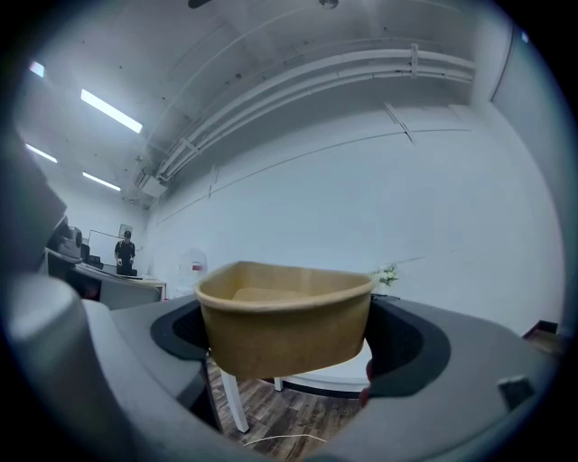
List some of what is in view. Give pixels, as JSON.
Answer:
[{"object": "empty container", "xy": [284, 318]}]

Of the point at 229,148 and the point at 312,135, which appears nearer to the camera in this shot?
the point at 312,135

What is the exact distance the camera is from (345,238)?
3.301ft

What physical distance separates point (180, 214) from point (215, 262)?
1725 mm

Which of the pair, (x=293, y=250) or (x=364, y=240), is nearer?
(x=364, y=240)

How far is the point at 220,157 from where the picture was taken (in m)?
2.20

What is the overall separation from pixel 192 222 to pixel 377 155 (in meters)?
2.71

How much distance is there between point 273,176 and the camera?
1.49 metres

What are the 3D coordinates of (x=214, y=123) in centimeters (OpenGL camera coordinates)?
(-105.5, 148.3, -148.6)

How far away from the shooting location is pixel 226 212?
1.68 metres

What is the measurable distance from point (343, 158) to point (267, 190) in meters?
0.85

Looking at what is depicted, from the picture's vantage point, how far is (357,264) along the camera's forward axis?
91.8 cm

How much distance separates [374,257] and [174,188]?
14.784 ft

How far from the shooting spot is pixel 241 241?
1440mm

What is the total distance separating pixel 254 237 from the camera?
54.30 inches

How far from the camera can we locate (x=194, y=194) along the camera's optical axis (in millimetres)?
2259

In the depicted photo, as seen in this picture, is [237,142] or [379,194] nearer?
[379,194]

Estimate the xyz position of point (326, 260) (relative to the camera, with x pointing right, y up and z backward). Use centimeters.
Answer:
(28.4, -24.5, -102.3)
